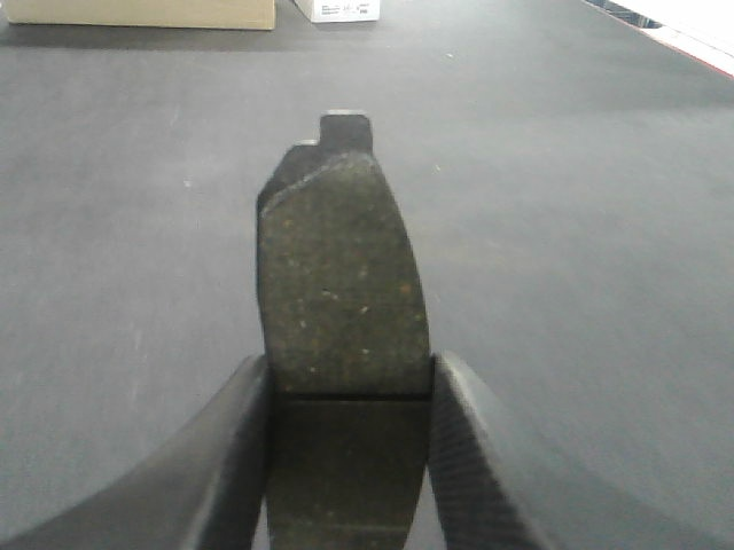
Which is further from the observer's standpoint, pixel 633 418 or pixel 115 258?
pixel 115 258

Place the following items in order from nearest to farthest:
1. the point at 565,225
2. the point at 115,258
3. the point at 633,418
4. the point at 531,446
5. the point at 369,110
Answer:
the point at 531,446, the point at 633,418, the point at 115,258, the point at 565,225, the point at 369,110

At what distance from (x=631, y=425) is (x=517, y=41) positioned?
0.859 m

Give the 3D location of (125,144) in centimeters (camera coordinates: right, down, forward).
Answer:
(-26.2, -12.3, 65.9)

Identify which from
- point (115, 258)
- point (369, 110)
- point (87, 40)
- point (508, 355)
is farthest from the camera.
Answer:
point (87, 40)

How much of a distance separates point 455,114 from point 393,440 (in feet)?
2.349

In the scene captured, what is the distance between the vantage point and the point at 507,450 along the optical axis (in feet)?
0.272

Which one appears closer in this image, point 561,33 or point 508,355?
point 508,355

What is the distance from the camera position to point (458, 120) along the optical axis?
766 mm

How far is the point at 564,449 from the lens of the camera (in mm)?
365

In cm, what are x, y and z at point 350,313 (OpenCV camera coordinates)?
(0.0, 1.3, 11.5)

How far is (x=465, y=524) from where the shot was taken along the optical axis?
0.293 feet

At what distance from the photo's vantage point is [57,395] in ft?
1.242

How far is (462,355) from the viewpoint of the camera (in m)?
0.423

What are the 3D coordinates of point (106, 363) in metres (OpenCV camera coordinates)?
(-0.173, 0.080, 0.401)

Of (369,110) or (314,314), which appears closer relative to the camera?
(314,314)

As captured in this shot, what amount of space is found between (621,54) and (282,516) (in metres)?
1.125

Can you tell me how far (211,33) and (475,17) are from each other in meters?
0.543

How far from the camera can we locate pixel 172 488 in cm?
7.4

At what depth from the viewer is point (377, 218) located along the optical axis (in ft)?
0.378

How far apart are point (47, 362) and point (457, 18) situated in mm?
1038

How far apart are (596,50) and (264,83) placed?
0.624 m

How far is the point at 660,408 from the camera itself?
395 mm
